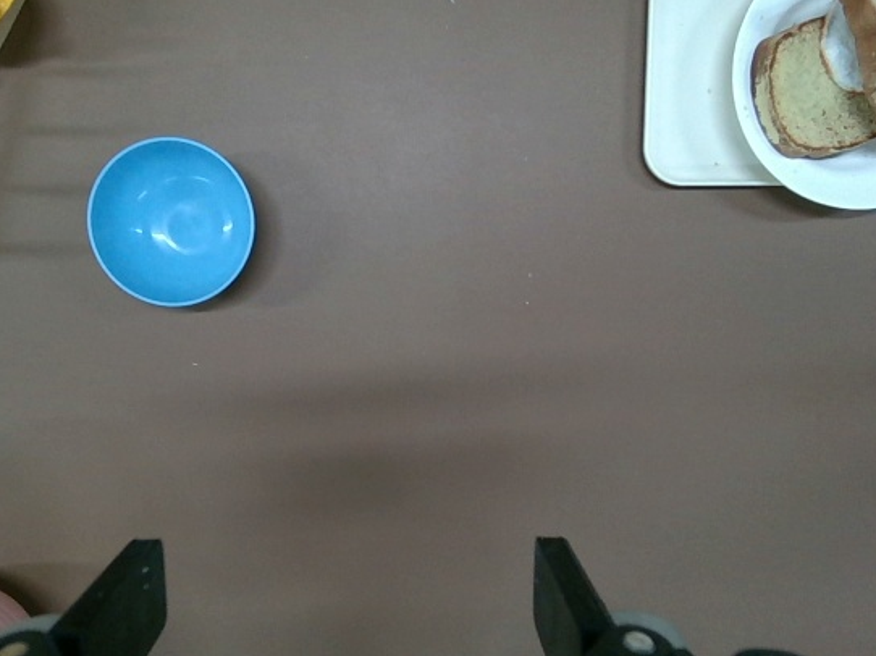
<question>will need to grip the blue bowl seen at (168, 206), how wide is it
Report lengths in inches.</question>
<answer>5.2 inches</answer>
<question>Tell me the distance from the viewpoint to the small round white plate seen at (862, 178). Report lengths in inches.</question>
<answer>20.8 inches</answer>
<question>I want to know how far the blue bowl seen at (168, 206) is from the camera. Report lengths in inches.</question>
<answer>21.2 inches</answer>
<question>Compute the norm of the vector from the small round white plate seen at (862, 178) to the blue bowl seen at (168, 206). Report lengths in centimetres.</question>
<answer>59.4 centimetres</answer>
